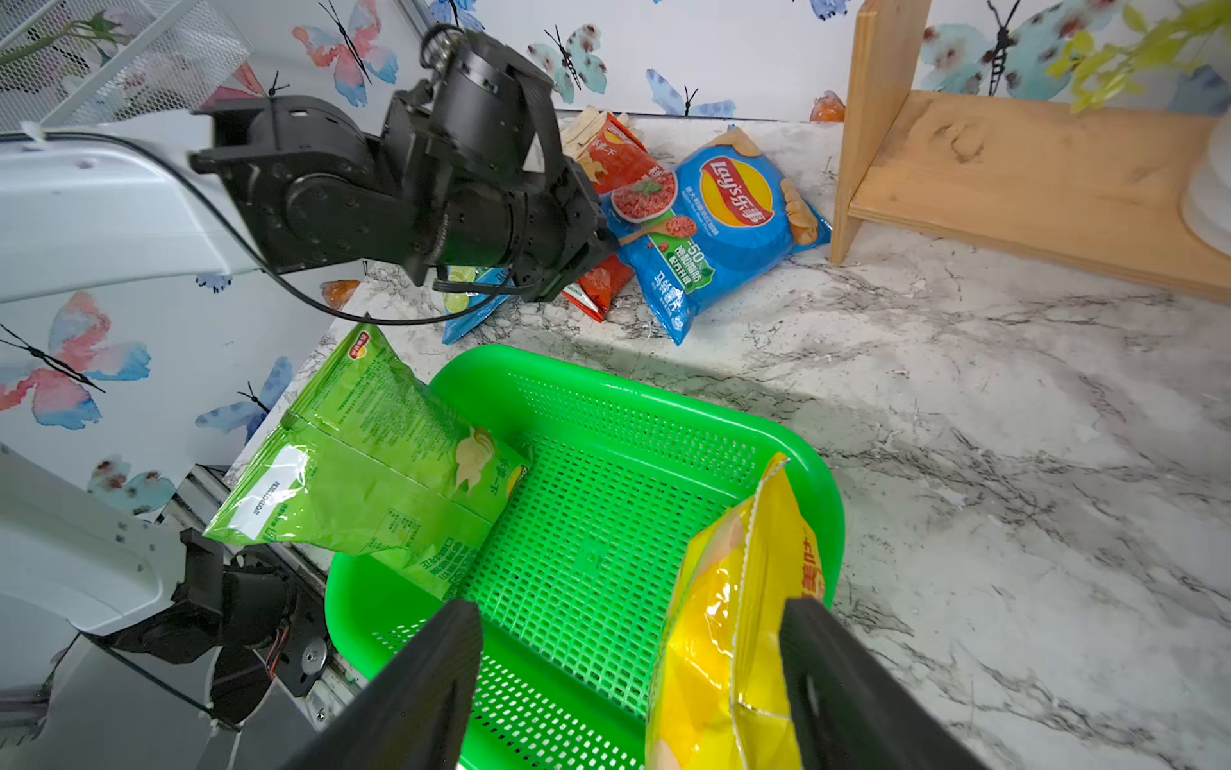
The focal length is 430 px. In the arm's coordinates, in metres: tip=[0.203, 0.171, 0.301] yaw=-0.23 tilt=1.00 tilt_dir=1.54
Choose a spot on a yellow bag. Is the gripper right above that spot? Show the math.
Yellow bag: pixel (720, 710)
Where the gripper would land: (692, 634)
Error right in the picture ≈ 0.009 m
Error up in the picture ≈ -0.024 m
Picture right, in the arm's axes = (cos(yaw), sin(yaw)) = (cos(-0.23), sin(-0.23)) = (0.974, -0.228)
Picture up, in the arm's axes = (-sin(yaw), cos(yaw)) = (0.228, 0.974)
Move = error right * picture right + error up * picture up = 0.009 * (0.974, -0.228) + (-0.024) * (0.228, 0.974) = (0.003, -0.025) m
New position = tip + move = (0.203, 0.171) + (0.003, -0.025) = (0.206, 0.146) m
Length of the move = sqrt(0.003^2 + (-0.025)^2) = 0.025 m
Lined up (within 0.02 m)? 0.025 >= 0.02, so no
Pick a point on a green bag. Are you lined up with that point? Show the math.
Green bag: pixel (374, 471)
Where the gripper would land: (692, 634)
Error right in the picture ≈ -0.236 m
Error up in the picture ≈ 0.098 m
Picture right, in the arm's axes = (cos(yaw), sin(yaw)) = (cos(-0.23), sin(-0.23)) = (0.974, -0.228)
Picture up, in the arm's axes = (-sin(yaw), cos(yaw)) = (0.228, 0.974)
Move = error right * picture right + error up * picture up = -0.236 * (0.974, -0.228) + 0.098 * (0.228, 0.974) = (-0.208, 0.149) m
New position = tip + move = (0.203, 0.171) + (-0.208, 0.149) = (-0.005, 0.320) m
Length of the move = sqrt((-0.208)^2 + 0.149^2) = 0.256 m
Lined up (within 0.02 m)? 0.256 >= 0.02, so no
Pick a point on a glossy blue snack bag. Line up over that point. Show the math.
Glossy blue snack bag: pixel (728, 217)
Where the gripper would land: (692, 634)
Error right in the picture ≈ 0.045 m
Error up in the picture ≈ 0.332 m
Picture right, in the arm's axes = (cos(yaw), sin(yaw)) = (cos(-0.23), sin(-0.23)) = (0.974, -0.228)
Picture up, in the arm's axes = (-sin(yaw), cos(yaw)) = (0.228, 0.974)
Move = error right * picture right + error up * picture up = 0.045 * (0.974, -0.228) + 0.332 * (0.228, 0.974) = (0.120, 0.313) m
New position = tip + move = (0.203, 0.171) + (0.120, 0.313) = (0.323, 0.484) m
Length of the move = sqrt(0.120^2 + 0.313^2) = 0.335 m
Lined up before moving (within 0.02 m)? 0.335 >= 0.02, so no
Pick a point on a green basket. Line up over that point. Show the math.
Green basket: pixel (643, 461)
Where the gripper would land: (692, 634)
Error right in the picture ≈ -0.065 m
Error up in the picture ≈ 0.139 m
Picture right, in the arm's axes = (cos(yaw), sin(yaw)) = (cos(-0.23), sin(-0.23)) = (0.974, -0.228)
Picture up, in the arm's axes = (-sin(yaw), cos(yaw)) = (0.228, 0.974)
Move = error right * picture right + error up * picture up = -0.065 * (0.974, -0.228) + 0.139 * (0.228, 0.974) = (-0.032, 0.150) m
New position = tip + move = (0.203, 0.171) + (-0.032, 0.150) = (0.171, 0.321) m
Length of the move = sqrt((-0.032)^2 + 0.150^2) = 0.153 m
Lined up before moving (within 0.02 m)? 0.153 >= 0.02, so no
